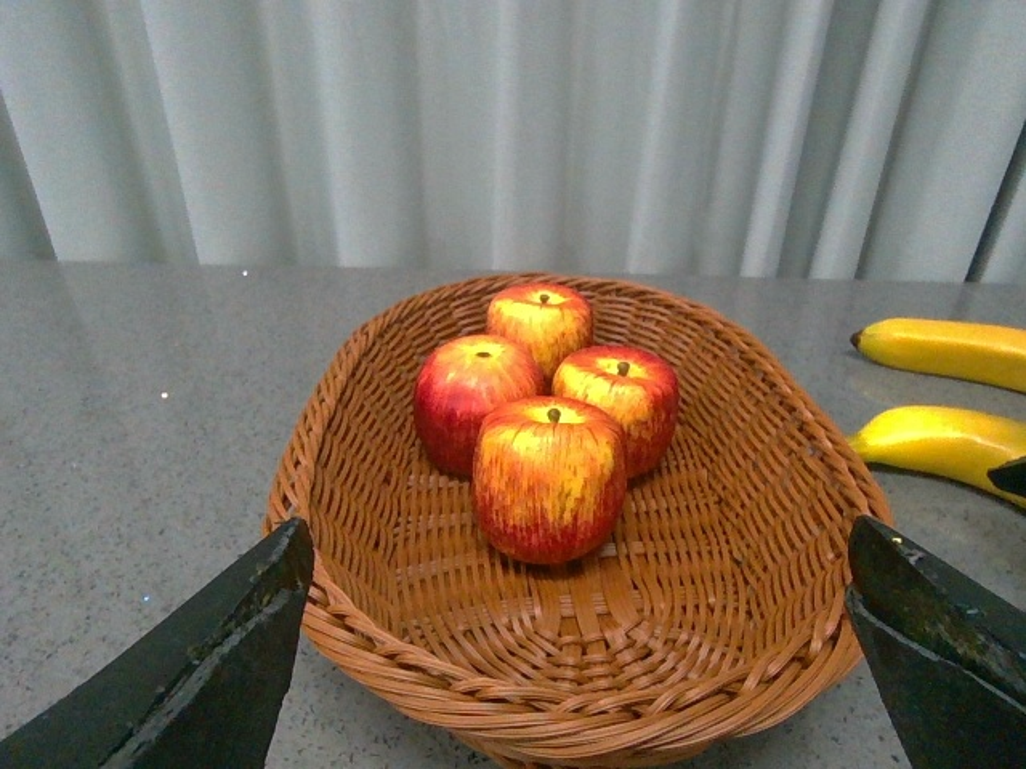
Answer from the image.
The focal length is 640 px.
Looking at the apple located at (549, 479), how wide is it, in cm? 6.5
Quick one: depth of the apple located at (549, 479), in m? 0.252
